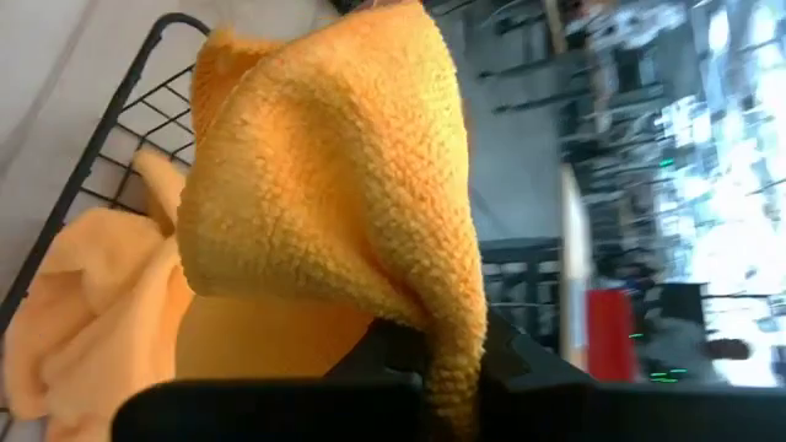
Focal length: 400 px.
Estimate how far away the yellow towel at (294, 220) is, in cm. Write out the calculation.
Real size ≈ 5.9 cm
Endpoints: (179, 222), (469, 219)
Size in pixels = sqrt((469 - 179)^2 + (222 - 219)^2) = 290 px
Distance from the camera = focal length * real size / size in pixels = 400 * 5.9 / 290 = 8.1 cm
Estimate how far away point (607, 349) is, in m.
1.659
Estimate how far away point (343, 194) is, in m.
0.080
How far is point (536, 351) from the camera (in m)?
0.066
